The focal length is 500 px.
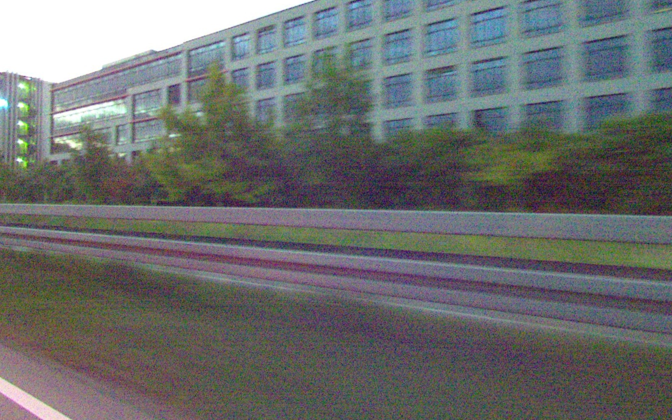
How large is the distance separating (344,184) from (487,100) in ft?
40.5

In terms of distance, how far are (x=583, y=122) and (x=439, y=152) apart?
11.1 meters

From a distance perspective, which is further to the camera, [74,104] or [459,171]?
[74,104]

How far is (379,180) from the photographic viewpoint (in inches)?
1178

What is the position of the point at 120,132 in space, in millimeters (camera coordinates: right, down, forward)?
(-26982, -9421, 59477)

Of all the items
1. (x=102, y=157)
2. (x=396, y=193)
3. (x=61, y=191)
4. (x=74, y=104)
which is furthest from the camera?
(x=74, y=104)

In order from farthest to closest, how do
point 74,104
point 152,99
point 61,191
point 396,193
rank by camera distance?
point 74,104, point 152,99, point 61,191, point 396,193

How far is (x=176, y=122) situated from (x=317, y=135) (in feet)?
37.4

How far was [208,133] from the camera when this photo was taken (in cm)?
3291

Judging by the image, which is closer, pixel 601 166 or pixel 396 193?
pixel 601 166

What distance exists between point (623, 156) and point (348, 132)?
41.4 ft

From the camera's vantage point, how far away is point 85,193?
4088cm

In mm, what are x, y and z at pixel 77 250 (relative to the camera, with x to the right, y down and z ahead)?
(-3871, 597, 7098)

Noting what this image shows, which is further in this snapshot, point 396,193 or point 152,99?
point 152,99

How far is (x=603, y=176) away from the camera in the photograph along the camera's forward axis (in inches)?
926

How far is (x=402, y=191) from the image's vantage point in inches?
1192

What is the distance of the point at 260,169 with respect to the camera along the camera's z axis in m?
31.3

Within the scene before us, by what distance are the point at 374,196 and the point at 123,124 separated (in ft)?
137

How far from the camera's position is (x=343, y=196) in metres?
30.4

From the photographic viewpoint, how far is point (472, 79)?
36.6m

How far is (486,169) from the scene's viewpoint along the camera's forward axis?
2624 centimetres

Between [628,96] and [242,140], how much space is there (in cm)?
2408

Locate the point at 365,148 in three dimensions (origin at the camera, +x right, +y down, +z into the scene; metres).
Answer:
(1.59, -3.41, 28.44)
